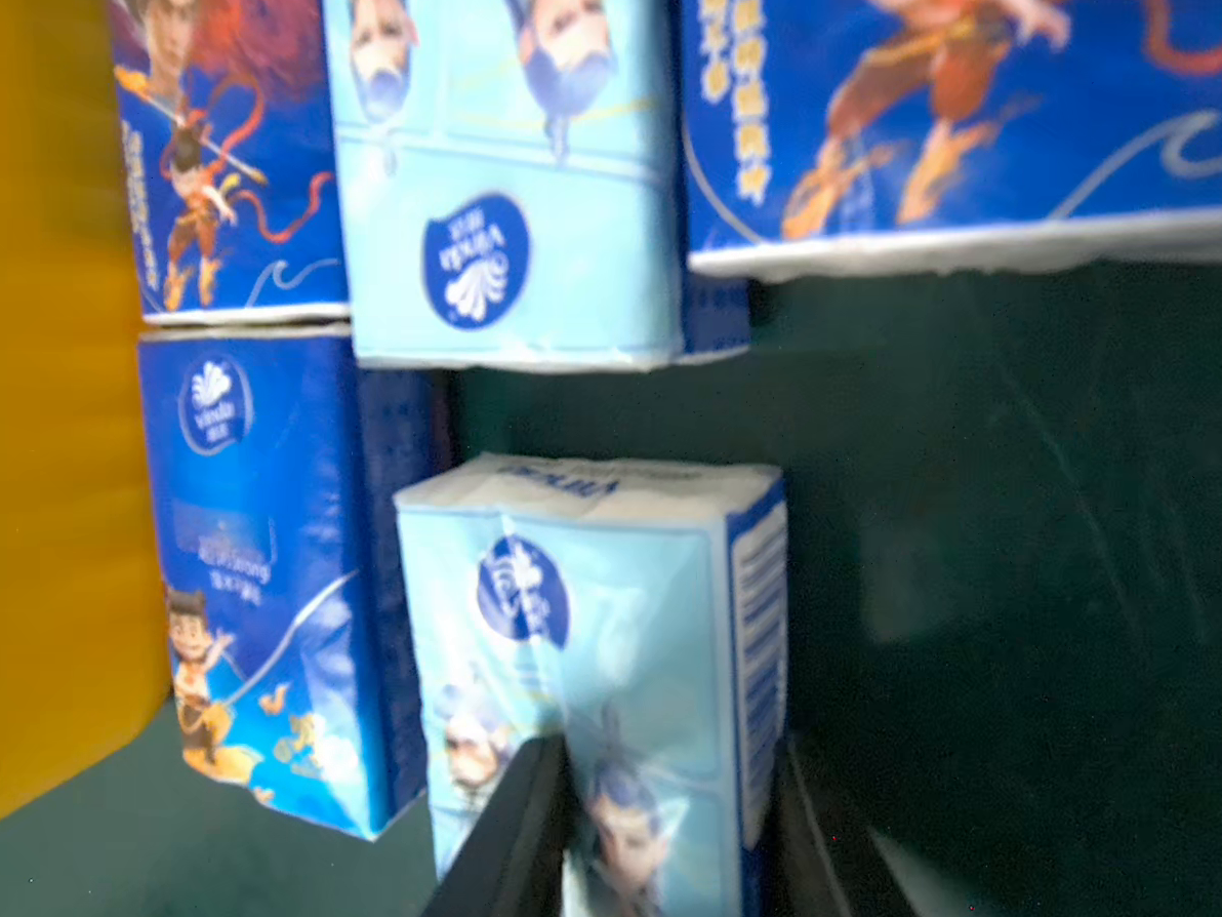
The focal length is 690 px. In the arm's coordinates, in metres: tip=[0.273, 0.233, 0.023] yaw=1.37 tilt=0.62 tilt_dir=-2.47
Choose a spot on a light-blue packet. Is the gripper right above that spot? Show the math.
Light-blue packet: at (604, 601)
Where the gripper would land: (643, 794)
Error right in the picture ≈ 0.000 m
Error up in the picture ≈ 0.029 m
Picture right, in the arm's axes = (cos(yaw), sin(yaw)) = (cos(1.37), sin(1.37)) = (0.199, 0.980)
Picture up, in the arm's axes = (-sin(yaw), cos(yaw)) = (-0.980, 0.199)
Move = error right × picture right + error up × picture up = 0.000 × (0.199, 0.980) + 0.029 × (-0.980, 0.199) = (-0.028, 0.006) m
New position = tip + move = (0.273, 0.233) + (-0.028, 0.006) = (0.245, 0.239) m
Length of the move = √((-0.028)² + 0.006²) = 0.029 m
Lined up (within 0.02 m)? 0.029 ≥ 0.02, so no
